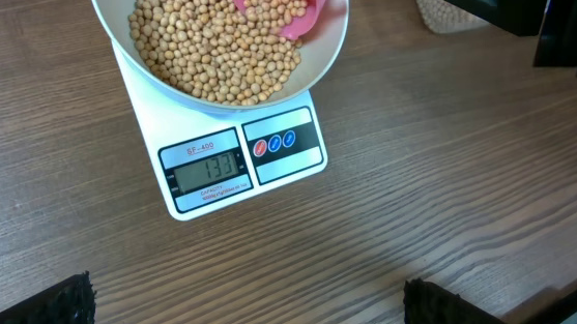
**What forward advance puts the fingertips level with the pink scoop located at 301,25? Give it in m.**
Still 0.214m.

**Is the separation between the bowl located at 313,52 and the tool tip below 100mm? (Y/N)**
N

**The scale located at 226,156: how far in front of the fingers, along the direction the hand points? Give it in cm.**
Looks like 19.6cm.

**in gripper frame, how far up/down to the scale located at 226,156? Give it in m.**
The gripper should go 0.039m down.

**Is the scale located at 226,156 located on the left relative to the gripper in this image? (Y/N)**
Y

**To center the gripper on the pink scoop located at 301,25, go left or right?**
Pretty sure it's right.

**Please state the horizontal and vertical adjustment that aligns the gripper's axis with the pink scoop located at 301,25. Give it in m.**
It's 0.034m right and 0.063m up.

